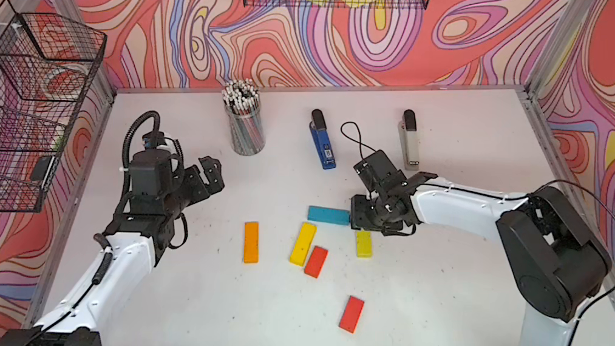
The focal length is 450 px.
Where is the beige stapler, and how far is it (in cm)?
(410, 138), 107.8 cm
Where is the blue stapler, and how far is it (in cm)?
(319, 125), 109.1 cm
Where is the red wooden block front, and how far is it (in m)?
(348, 321), 0.838 m
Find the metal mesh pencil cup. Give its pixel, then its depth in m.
(242, 98), 0.956 m
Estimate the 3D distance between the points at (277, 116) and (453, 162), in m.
0.470
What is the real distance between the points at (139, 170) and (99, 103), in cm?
67.9
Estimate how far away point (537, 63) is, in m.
1.222
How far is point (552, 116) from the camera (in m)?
1.205
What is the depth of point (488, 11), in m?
1.094
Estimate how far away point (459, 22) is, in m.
1.114
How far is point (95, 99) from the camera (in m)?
1.215
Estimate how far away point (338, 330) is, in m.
0.834
